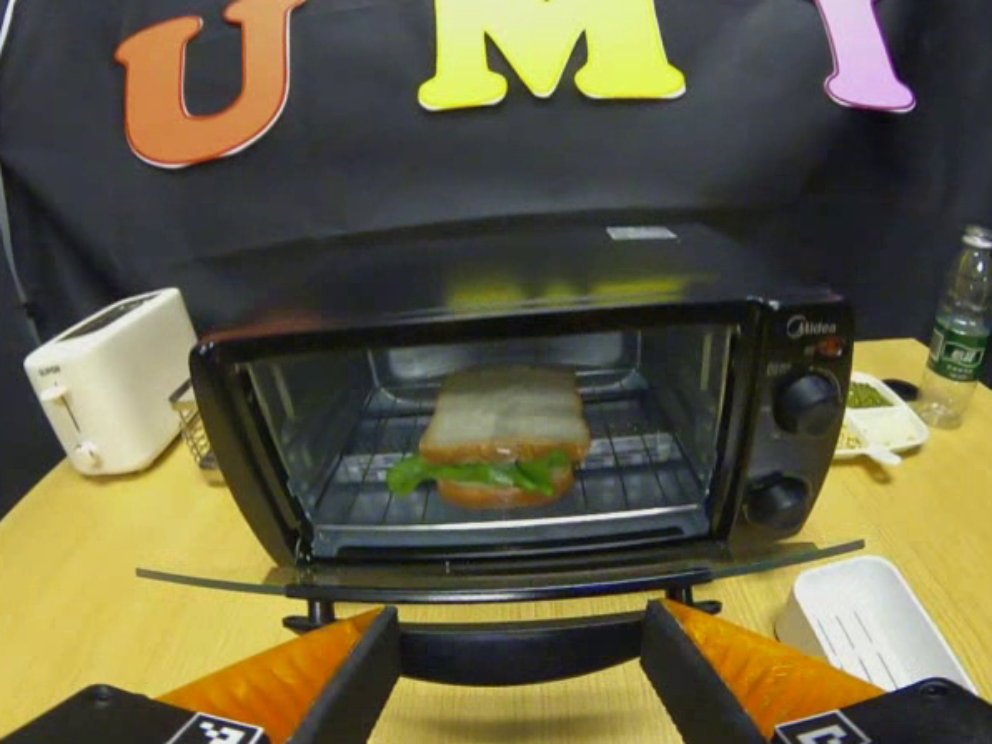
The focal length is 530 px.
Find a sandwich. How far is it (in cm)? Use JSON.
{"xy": [508, 440], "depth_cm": 29.5}
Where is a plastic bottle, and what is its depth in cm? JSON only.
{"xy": [967, 303], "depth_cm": 33.4}
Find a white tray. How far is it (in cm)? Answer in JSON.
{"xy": [856, 620], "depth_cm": 23.5}
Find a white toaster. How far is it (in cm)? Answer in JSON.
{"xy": [109, 365], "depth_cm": 37.7}
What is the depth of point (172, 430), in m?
0.469
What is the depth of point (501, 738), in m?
0.206
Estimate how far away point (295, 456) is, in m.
0.285
